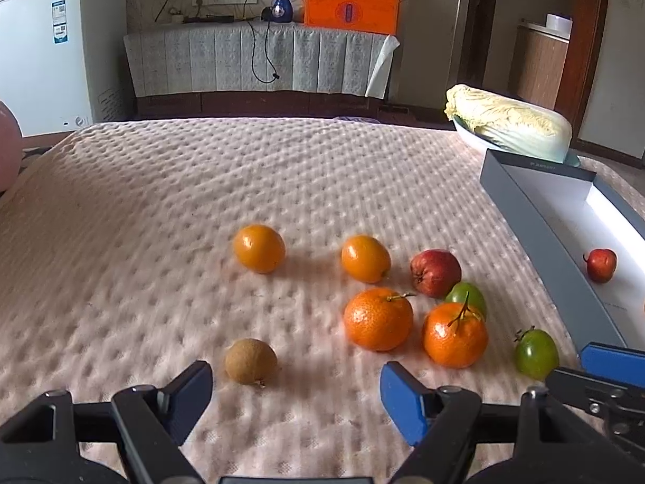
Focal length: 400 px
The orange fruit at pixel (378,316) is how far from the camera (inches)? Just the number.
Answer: 8.3
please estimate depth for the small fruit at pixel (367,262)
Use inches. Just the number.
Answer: 10.2
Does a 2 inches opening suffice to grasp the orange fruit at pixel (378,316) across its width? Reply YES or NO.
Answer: YES
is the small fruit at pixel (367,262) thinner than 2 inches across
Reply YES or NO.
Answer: YES
